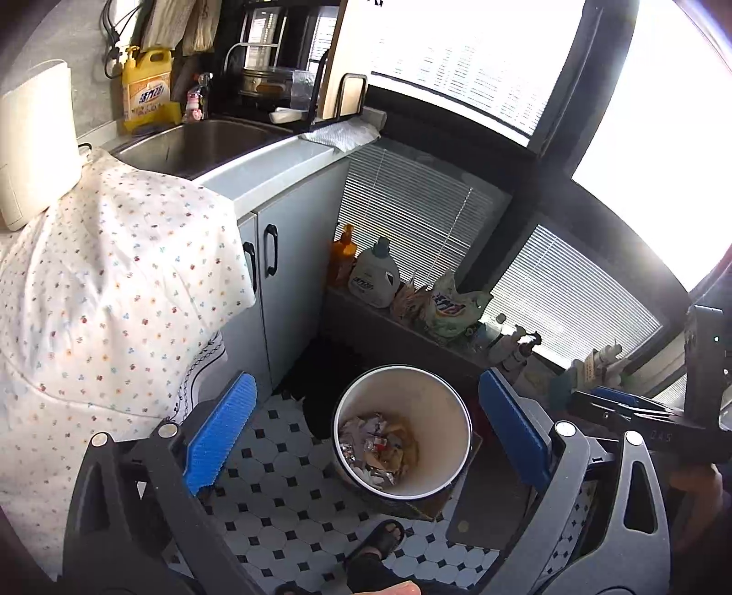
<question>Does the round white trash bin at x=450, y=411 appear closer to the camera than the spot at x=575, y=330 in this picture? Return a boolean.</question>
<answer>True</answer>
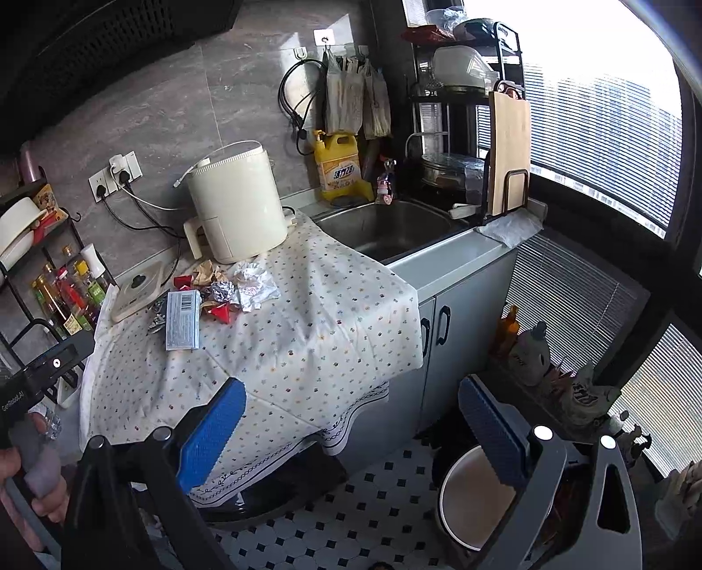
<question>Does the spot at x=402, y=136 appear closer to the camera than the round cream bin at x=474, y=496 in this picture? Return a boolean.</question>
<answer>False</answer>
